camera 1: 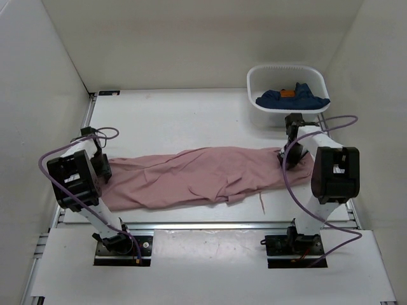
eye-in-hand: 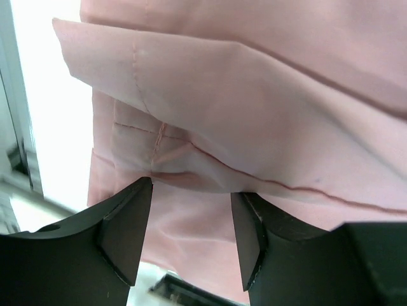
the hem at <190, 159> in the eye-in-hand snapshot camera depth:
13.9 cm
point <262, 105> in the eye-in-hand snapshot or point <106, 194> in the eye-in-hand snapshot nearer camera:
point <262, 105> in the eye-in-hand snapshot
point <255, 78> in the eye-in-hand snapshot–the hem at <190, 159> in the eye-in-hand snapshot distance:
5.7 cm
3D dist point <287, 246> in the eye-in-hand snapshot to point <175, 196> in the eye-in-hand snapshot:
11.7 cm
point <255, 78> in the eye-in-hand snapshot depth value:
10.2 cm
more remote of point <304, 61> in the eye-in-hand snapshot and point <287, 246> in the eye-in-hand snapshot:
point <304, 61> in the eye-in-hand snapshot
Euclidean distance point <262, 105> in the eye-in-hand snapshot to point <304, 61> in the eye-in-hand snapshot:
2.3 cm
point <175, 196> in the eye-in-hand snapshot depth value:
16.3 cm
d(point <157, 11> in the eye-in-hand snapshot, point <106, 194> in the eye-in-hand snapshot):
13.1 cm
